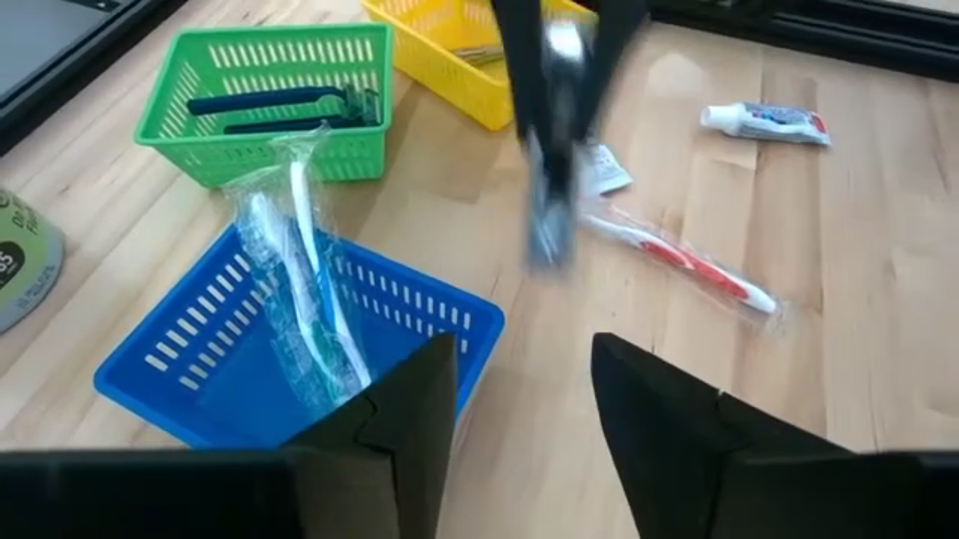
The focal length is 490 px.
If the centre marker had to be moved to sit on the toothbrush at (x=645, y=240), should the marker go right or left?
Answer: right
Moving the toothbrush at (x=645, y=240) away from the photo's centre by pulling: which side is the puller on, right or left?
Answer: right
